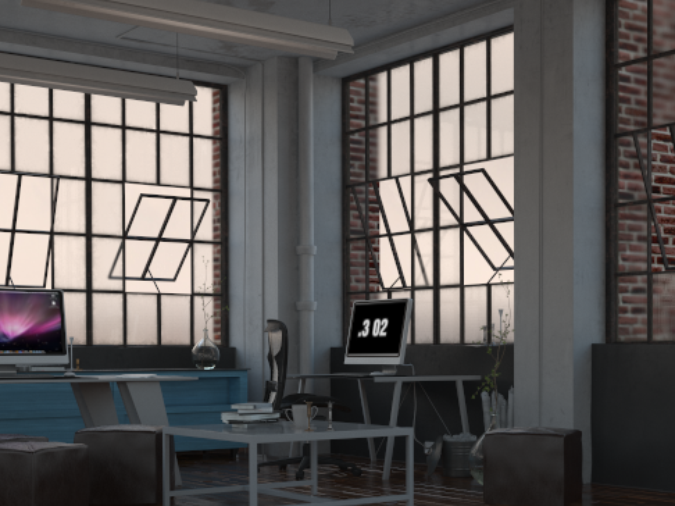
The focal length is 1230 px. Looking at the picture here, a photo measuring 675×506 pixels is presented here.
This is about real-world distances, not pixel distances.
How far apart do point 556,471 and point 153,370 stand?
395 cm

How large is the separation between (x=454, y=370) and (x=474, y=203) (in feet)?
4.01

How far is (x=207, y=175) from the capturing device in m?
10.8

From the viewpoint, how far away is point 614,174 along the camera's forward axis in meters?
7.97

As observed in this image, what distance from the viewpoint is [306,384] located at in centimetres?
1007

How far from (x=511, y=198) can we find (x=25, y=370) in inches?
1276

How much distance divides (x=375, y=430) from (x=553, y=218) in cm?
230

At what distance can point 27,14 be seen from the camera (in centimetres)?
916

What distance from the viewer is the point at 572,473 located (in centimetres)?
672

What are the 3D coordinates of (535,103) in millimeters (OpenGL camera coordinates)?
(1309, 981, -8182)

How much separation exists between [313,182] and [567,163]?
2.88 m

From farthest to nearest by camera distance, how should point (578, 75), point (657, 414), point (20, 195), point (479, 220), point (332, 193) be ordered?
point (332, 193) → point (20, 195) → point (479, 220) → point (578, 75) → point (657, 414)

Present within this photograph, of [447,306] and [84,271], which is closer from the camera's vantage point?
[447,306]

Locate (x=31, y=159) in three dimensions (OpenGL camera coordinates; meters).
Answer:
(-2.39, 0.72, -9.96)

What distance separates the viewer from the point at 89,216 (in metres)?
10.2

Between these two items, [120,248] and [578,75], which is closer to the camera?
[578,75]

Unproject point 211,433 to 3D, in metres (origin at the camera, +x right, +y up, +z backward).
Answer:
(-0.64, -0.92, -6.32)

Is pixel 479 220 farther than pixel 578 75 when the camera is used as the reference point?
Yes

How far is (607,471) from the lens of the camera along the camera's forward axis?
766 centimetres

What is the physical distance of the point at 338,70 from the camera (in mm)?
10338

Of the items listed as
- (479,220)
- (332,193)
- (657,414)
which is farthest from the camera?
(332,193)

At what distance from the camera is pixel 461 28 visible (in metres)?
8.98

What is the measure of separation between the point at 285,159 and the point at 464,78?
175 cm
